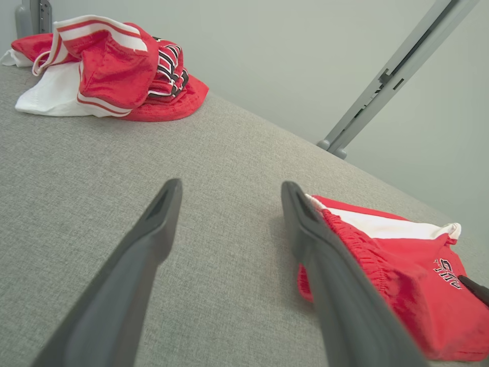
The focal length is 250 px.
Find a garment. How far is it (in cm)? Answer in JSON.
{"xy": [116, 75], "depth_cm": 22.3}
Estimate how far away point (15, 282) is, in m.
0.150
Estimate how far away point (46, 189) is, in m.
0.196
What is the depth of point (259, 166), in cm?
32.1
